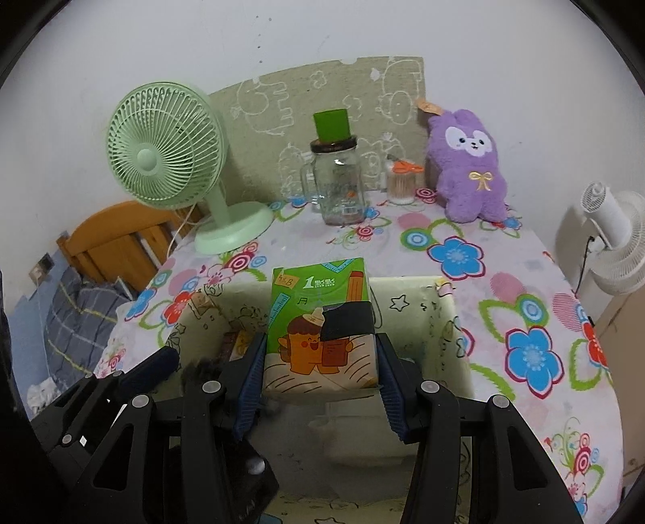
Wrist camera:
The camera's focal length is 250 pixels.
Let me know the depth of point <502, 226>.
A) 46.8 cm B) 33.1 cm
B)
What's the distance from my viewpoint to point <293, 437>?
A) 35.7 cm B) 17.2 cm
B)
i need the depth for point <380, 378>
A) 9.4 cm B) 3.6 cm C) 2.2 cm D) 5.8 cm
A)
